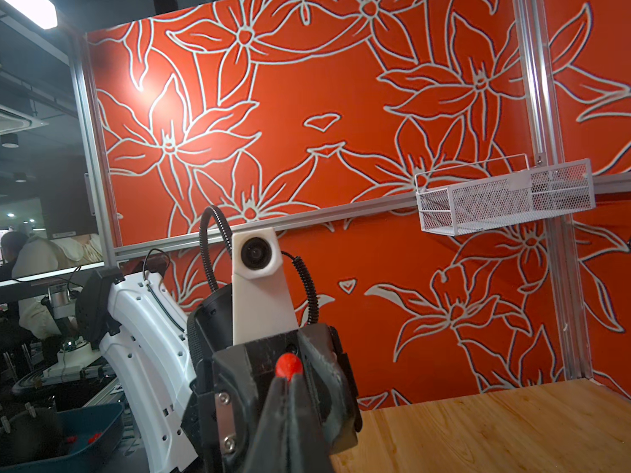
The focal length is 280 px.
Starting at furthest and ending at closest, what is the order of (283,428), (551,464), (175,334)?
(551,464)
(175,334)
(283,428)

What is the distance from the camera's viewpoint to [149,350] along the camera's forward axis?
37.0cm

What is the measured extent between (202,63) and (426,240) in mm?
662

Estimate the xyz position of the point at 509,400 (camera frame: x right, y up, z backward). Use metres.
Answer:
(0.400, -0.318, -0.640)

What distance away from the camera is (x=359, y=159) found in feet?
2.235

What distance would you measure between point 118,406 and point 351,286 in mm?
651

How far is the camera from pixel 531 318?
2.395ft

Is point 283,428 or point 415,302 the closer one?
point 283,428

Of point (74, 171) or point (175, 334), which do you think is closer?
point (175, 334)

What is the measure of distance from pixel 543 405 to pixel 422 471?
30.3cm

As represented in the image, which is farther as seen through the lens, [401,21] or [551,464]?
[401,21]

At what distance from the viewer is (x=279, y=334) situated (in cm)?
19.5

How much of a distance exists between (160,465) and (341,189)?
0.564 meters

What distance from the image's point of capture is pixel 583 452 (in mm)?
507

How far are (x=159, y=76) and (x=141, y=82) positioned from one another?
47mm

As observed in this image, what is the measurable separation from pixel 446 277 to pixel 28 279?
40.81 inches

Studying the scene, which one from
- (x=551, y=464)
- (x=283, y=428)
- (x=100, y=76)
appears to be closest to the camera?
(x=283, y=428)

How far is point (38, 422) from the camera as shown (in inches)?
22.25

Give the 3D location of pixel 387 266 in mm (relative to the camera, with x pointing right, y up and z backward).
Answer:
(169, -65, -700)

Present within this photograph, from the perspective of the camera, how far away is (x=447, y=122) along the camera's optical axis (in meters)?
0.694

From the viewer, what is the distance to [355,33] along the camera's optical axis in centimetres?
66.6

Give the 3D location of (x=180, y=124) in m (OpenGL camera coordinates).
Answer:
(-0.327, 0.251, -0.649)

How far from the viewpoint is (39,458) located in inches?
21.57
